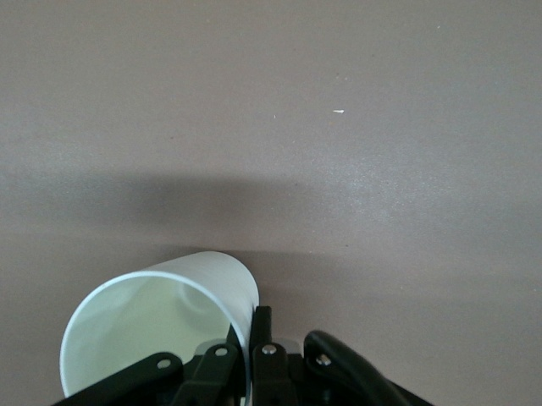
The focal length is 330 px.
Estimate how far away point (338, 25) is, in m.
0.198
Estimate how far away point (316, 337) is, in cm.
12.6
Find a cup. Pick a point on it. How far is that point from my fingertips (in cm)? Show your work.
Where the fingertips would meet: at (251, 323), depth ≈ 16.4 cm
Cup: at (181, 304), depth ≈ 19.9 cm
Ahead = object depth − fingertip depth = 19.9 − 16.4 = 3.5 cm
Right of the fingertips ≈ -4.5 cm
Down from the fingertips ≈ 0.1 cm
Distance = √(ahead² + right² + down²) = √(3.5² + (-4.5)² + 0.1²) = 5.7 cm
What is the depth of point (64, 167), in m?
0.205
